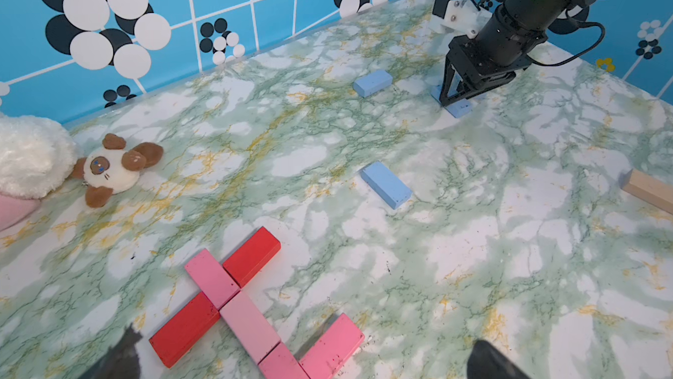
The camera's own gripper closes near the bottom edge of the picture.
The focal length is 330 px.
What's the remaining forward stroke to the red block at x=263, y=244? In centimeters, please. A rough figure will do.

24 centimeters

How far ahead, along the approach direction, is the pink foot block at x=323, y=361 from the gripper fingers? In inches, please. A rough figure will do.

5 inches

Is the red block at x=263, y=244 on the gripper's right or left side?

left

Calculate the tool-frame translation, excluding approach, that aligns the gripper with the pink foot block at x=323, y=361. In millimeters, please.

right: 24 millimeters, then down: 197 millimeters

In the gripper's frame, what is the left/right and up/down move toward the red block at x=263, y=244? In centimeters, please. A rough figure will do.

left: 4 centimeters, then down: 15 centimeters

